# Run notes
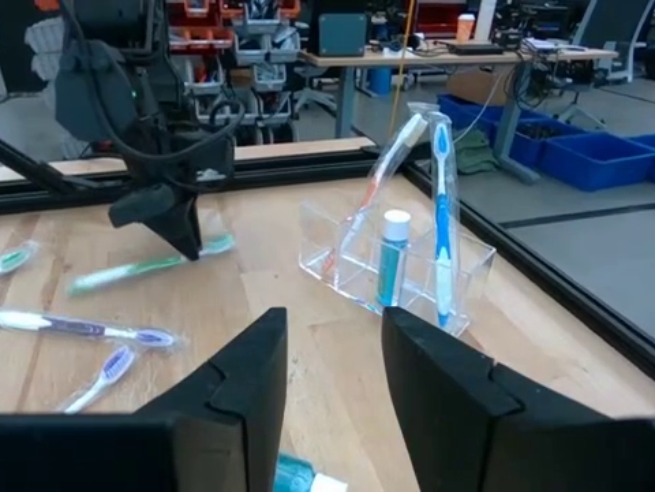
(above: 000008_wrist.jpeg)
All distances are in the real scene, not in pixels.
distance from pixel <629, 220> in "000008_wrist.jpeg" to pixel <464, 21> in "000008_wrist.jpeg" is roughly 1.48 m
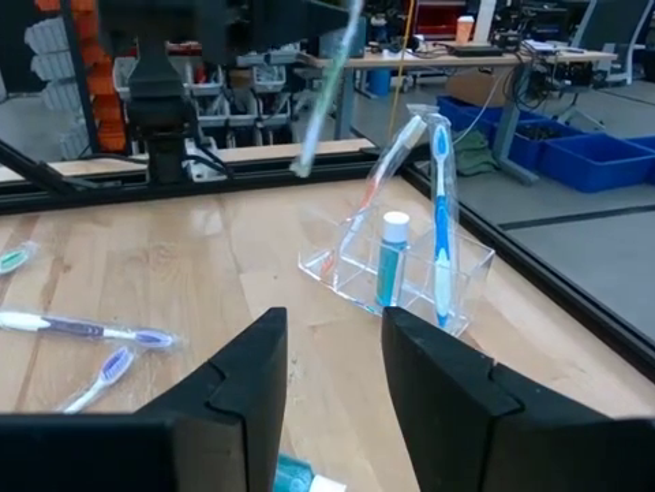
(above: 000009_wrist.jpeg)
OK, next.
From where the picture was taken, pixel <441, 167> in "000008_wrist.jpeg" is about 0.41 m away.
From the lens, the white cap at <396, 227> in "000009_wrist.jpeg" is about 0.39 m away.
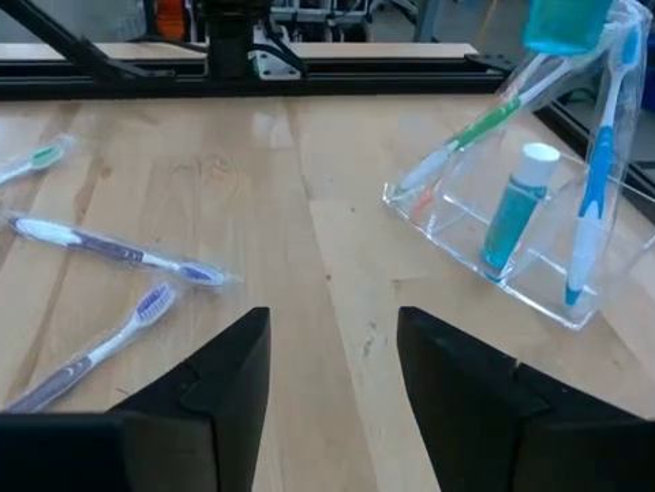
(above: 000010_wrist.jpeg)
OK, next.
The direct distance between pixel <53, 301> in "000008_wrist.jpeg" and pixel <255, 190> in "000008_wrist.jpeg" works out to 0.32 m.
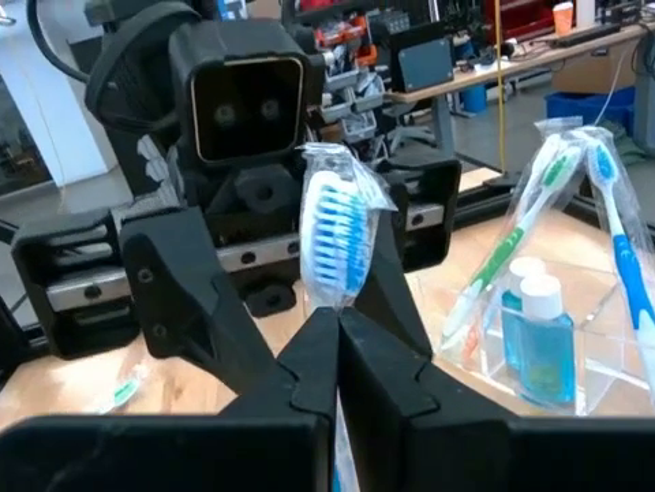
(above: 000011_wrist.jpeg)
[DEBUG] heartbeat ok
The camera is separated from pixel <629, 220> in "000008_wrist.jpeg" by 2.55 m.
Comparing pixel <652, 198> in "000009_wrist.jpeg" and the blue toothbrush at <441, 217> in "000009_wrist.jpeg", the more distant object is pixel <652, 198> in "000009_wrist.jpeg".
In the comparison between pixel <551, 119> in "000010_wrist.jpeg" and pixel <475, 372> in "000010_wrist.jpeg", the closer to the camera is pixel <475, 372> in "000010_wrist.jpeg".
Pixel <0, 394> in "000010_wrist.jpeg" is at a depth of 0.23 m.
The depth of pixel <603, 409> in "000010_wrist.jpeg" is 0.06 m.
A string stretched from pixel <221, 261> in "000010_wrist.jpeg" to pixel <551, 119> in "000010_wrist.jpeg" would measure 0.42 m.
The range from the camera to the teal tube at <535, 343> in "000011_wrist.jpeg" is 0.30 m.
